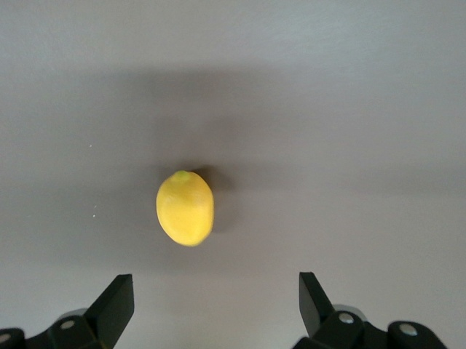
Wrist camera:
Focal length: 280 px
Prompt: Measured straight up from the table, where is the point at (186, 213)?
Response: around 0.049 m

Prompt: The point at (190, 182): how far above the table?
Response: around 0.032 m

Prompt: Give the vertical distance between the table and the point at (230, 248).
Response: around 0.000 m

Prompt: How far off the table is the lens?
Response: around 0.312 m

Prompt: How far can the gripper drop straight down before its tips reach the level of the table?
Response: around 0.184 m

